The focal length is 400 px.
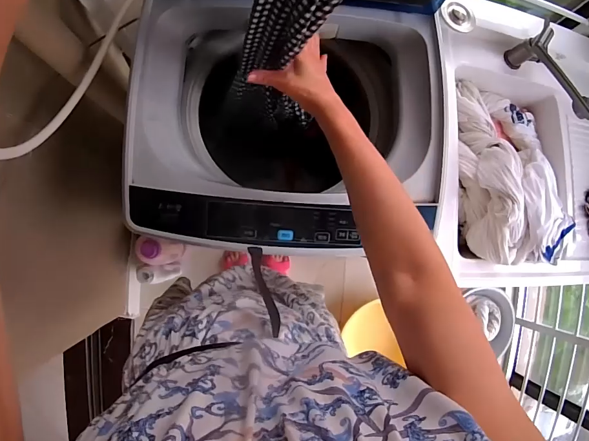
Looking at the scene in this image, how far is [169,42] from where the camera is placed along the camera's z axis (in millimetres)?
602

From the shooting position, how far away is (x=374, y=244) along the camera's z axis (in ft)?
1.408

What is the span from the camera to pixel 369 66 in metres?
0.774

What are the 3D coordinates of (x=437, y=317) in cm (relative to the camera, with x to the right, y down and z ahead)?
(12.6, 8.5, 32.6)

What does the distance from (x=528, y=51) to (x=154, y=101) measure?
754 mm

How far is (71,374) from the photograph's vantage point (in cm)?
137.8

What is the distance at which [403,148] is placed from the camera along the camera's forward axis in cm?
66.0

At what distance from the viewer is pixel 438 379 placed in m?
0.288

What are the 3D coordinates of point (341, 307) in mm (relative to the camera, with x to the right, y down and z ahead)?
(185, 338, 1516)

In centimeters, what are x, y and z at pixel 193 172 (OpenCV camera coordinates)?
(-16.3, -7.7, 62.9)

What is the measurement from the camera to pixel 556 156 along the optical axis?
2.719 feet

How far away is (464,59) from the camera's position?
77.7cm

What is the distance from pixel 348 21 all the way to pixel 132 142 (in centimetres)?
43.1

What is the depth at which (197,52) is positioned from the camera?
0.749m
